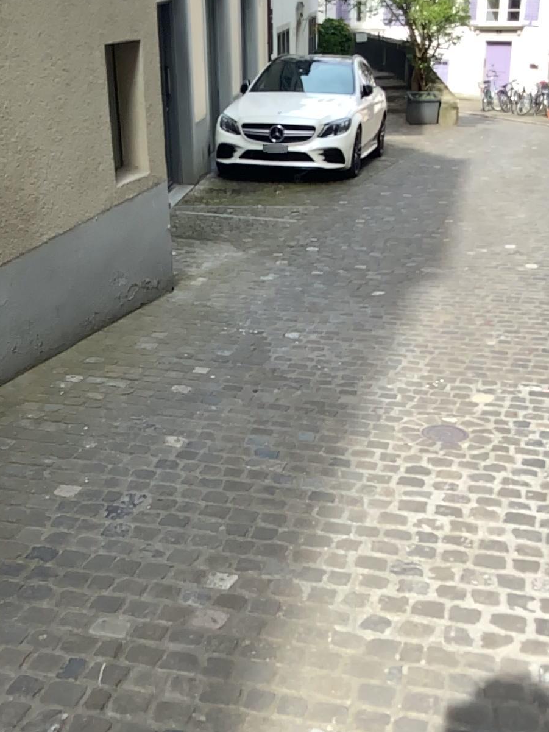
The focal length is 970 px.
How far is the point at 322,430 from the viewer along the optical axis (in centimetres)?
399

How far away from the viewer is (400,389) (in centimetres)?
444

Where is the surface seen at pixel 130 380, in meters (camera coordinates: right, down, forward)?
(-0.68, 0.07, 4.51)

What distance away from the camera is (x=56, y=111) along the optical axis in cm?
476

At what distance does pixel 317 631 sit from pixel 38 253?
9.04 ft

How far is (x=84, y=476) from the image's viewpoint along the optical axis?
3548mm

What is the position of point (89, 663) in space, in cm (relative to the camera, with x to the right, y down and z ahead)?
(-48, 78, 247)

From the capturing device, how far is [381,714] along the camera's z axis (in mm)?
2311

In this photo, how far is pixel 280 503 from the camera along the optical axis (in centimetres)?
338

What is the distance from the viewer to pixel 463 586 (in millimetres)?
2866

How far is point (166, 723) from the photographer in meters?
2.26

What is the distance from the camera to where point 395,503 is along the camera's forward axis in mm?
3378

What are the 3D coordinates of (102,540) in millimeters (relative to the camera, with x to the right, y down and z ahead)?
(-559, 569, 3109)
